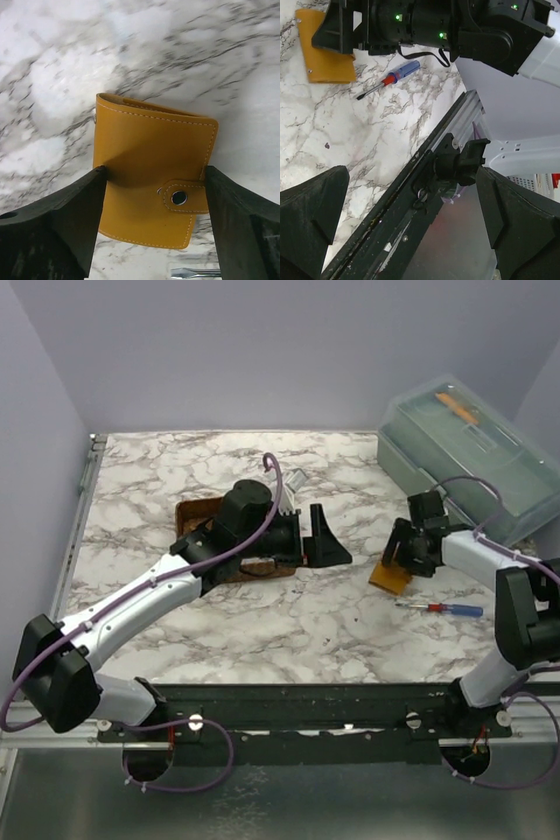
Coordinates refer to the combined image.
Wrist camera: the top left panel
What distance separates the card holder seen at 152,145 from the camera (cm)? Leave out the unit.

13.3

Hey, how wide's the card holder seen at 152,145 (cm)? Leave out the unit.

7.3

